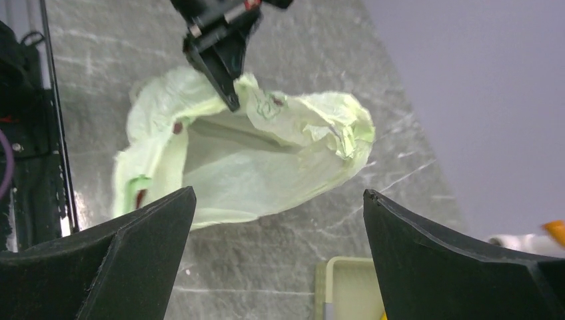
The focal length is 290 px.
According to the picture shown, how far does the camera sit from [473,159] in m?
0.591

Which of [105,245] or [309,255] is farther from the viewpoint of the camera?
[309,255]

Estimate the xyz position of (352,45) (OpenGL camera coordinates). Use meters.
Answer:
(0.158, 0.277, -0.707)

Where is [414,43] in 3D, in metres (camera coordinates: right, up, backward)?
(0.291, 0.266, -0.661)

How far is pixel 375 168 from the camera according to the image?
611mm

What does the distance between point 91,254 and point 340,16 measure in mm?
782

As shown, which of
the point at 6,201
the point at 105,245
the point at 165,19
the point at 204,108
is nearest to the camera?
the point at 105,245

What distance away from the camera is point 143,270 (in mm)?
99

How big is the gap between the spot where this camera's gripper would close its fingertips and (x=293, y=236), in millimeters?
386

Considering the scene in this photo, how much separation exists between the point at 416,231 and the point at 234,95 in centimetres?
29.9

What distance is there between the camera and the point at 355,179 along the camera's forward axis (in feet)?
1.935

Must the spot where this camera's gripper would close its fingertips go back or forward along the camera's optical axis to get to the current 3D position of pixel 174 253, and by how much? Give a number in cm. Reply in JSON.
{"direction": "back", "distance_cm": 2.3}

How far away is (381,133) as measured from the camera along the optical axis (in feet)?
2.119

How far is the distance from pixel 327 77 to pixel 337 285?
1.416ft

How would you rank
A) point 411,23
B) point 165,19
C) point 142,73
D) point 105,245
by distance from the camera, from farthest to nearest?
point 411,23 → point 165,19 → point 142,73 → point 105,245

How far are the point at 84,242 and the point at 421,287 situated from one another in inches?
3.80

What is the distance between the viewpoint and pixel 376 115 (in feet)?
2.162

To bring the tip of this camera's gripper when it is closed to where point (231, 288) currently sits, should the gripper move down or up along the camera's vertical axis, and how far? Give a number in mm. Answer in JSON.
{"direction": "down", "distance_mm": 188}

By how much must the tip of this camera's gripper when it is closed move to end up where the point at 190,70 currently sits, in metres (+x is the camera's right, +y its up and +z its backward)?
(-0.114, 0.127, -0.205)

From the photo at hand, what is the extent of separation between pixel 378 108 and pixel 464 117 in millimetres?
174

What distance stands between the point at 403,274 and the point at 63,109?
57.2cm

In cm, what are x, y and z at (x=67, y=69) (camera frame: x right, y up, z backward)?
(-38.3, 15.6, -49.7)

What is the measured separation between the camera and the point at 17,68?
0.374 m

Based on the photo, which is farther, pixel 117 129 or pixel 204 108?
pixel 117 129

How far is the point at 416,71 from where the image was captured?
67.0 centimetres

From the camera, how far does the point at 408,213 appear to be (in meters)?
0.109
